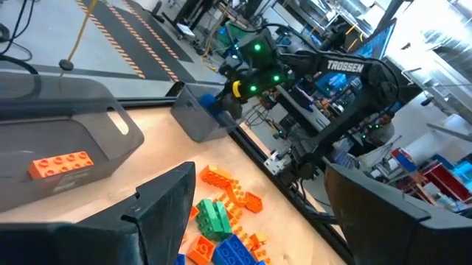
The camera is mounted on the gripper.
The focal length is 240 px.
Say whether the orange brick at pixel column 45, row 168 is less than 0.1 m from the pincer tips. no
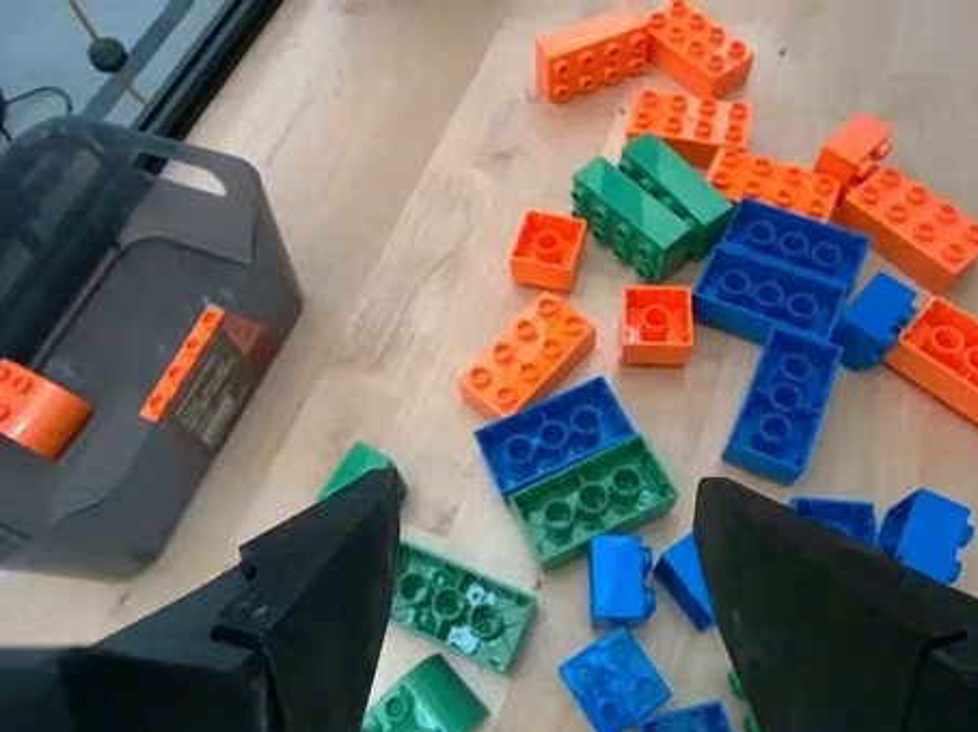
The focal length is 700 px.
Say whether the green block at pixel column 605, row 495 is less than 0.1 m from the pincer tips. no
